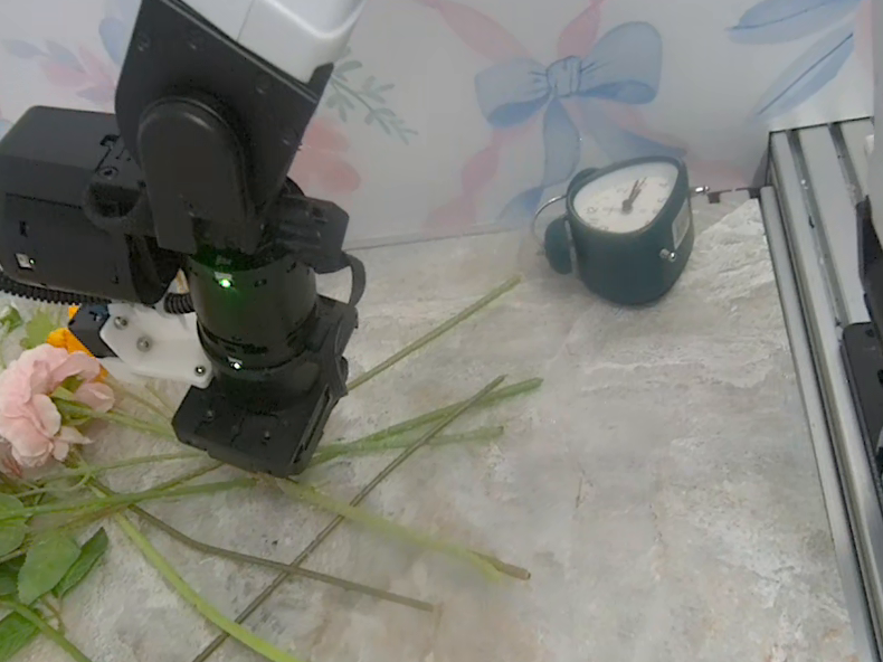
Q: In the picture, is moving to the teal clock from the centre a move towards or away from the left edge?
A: away from
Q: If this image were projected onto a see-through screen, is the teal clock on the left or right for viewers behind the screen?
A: left
